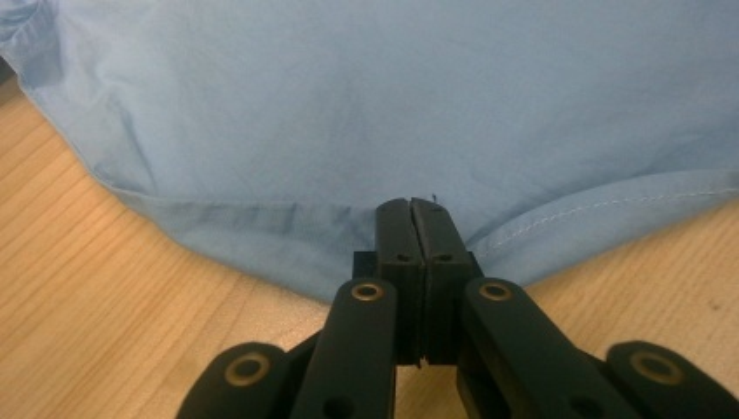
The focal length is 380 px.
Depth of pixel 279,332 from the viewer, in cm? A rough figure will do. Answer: Approximately 11 cm.
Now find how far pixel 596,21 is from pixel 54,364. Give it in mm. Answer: Approximately 212 mm.
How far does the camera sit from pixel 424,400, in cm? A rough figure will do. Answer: Approximately 11 cm.
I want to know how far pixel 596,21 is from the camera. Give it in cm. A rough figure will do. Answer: Approximately 13 cm.
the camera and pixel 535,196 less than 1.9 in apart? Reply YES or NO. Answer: NO.
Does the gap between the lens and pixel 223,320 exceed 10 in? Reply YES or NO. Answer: NO.
